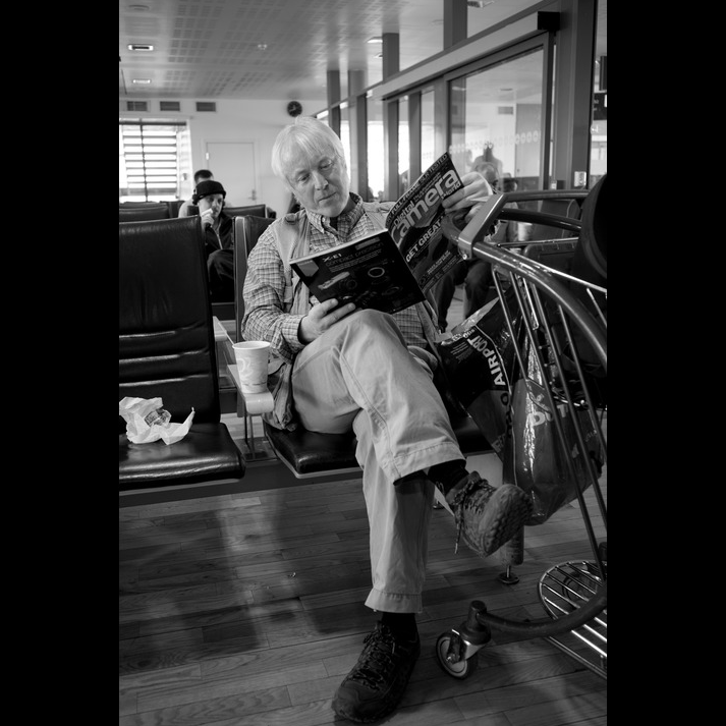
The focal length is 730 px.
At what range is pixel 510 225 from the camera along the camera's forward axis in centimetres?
493

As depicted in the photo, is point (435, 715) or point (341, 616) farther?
point (341, 616)

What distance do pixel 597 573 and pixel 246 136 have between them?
1527 centimetres

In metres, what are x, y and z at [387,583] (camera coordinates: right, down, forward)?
(0.05, 0.45, 1.49)

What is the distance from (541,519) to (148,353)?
1.23 meters

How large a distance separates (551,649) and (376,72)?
37.3 ft

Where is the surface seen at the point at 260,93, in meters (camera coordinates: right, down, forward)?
(-2.04, -5.36, 14.49)

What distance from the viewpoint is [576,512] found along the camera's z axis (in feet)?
7.83

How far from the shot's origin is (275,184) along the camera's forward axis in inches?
645

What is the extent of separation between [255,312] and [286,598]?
2.48ft

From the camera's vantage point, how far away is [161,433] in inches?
73.3

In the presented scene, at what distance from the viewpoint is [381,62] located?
11050 millimetres

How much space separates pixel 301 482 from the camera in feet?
5.96

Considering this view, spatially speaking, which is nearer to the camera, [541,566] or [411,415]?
[411,415]

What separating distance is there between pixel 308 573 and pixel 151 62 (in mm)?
11072

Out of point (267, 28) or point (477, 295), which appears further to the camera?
point (267, 28)

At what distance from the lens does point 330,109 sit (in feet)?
41.4

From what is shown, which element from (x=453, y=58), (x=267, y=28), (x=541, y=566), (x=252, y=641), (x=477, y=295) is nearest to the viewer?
(x=252, y=641)

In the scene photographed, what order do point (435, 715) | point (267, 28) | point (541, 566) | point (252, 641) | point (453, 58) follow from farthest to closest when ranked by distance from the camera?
1. point (267, 28)
2. point (453, 58)
3. point (541, 566)
4. point (252, 641)
5. point (435, 715)

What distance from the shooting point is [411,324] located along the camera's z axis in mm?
2006

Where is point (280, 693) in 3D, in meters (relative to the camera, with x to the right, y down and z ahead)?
(-0.17, 0.67, 1.49)

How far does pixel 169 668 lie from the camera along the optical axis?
1.58 meters

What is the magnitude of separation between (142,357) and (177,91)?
44.5ft
